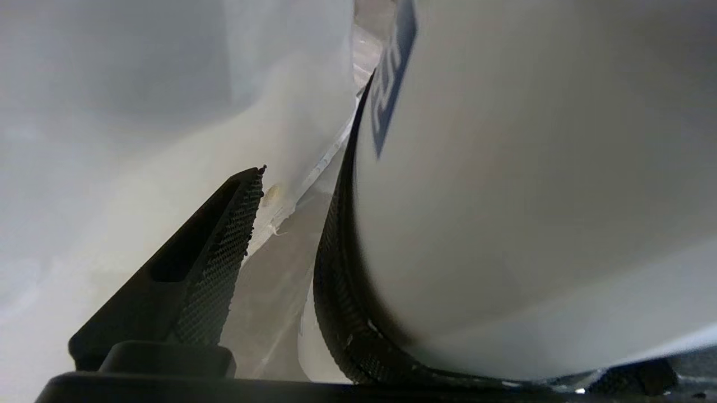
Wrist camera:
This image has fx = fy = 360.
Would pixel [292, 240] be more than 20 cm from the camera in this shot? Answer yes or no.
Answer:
Yes.
